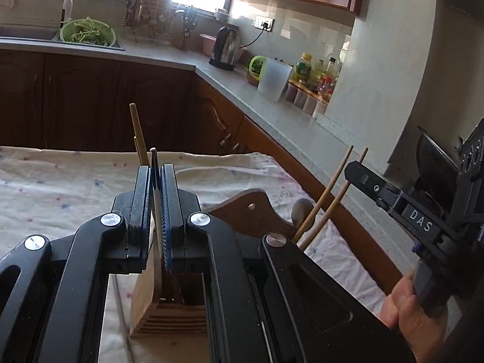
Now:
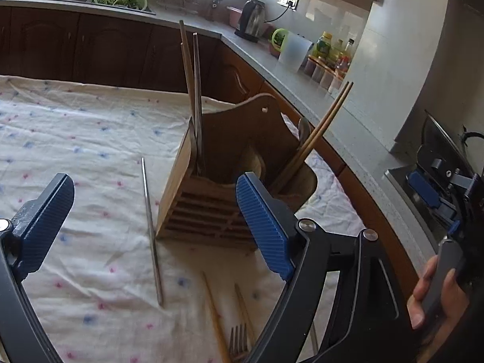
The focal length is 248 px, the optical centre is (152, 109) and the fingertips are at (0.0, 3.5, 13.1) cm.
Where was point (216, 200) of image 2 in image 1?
[192, 317]
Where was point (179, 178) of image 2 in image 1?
[145, 300]
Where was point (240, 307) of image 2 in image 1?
out of view
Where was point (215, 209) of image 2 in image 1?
[191, 321]
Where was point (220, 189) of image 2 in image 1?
[195, 311]
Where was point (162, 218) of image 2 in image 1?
[134, 322]
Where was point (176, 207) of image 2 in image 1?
[147, 322]
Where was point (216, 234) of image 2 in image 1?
[197, 332]
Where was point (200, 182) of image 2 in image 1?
[170, 309]
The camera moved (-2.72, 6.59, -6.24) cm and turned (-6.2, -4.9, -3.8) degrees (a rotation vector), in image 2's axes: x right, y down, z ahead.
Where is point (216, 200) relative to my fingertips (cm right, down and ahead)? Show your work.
In image 1: (192, 317)
Lens distortion: too large to triangulate
Depth ≈ 22.3 cm
Right of the camera ≈ 6.2 cm
Down from the camera ≈ 8.8 cm
From the fingertips = (right, down, depth) − fingertips = (6.2, 8.8, 22.3) − (0.0, 3.5, 13.1) = (6.2, 5.3, 9.2) cm
Between the fingers? no
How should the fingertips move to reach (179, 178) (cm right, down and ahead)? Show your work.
In image 1: (145, 300)
Lens distortion: too large to triangulate
Depth ≈ 22.9 cm
Right of the camera = (x − centre x) × depth / focal length = (179 − 152) × 22.9 / 248 = 2.5 cm
Down from the camera = (y − centre y) × depth / focal length = (178 − 109) × 22.9 / 248 = 6.4 cm
From the fingertips = (right, down, depth) − fingertips = (2.5, 6.4, 22.9) − (0.0, 3.5, 13.1) = (2.5, 2.9, 9.8) cm
Between the fingers? no
